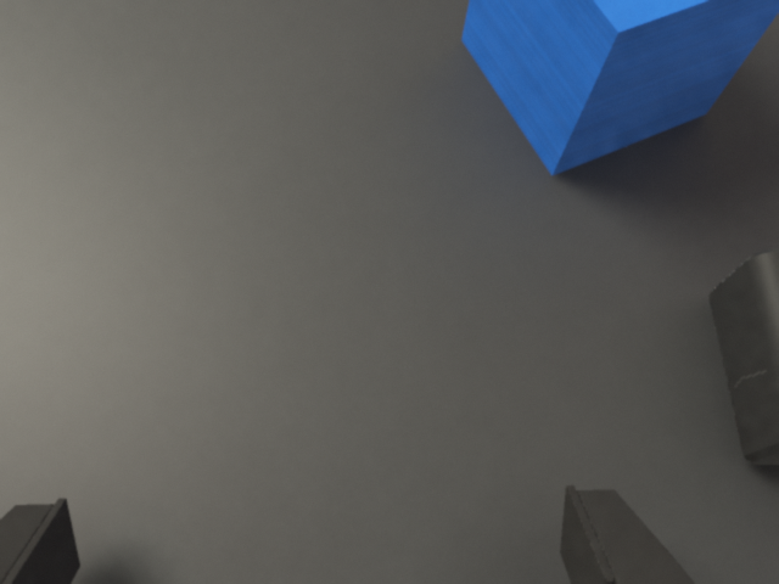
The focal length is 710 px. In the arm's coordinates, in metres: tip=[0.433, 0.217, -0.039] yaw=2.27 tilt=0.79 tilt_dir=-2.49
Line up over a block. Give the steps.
Block: pixel (609, 66)
Where the gripper would land, going straight down: (322, 532)
Error right in the picture ≈ 0.051 m
Error up in the picture ≈ 0.075 m
Picture right, in the arm's axes = (cos(yaw), sin(yaw)) = (cos(2.27), sin(2.27)) = (-0.644, 0.765)
Picture up, in the arm's axes = (-sin(yaw), cos(yaw)) = (-0.765, -0.644)
Move = error right × picture right + error up × picture up = 0.051 × (-0.644, 0.765) + 0.075 × (-0.765, -0.644) = (-0.090, -0.009) m
Target = tip + move = (0.433, 0.217) + (-0.090, -0.009) = (0.343, 0.208) m
Length of the move = √((-0.090)² + (-0.009)²) = 0.090 m
Lined up to begin with (within 0.02 m)? 0.090 ≥ 0.02, so no
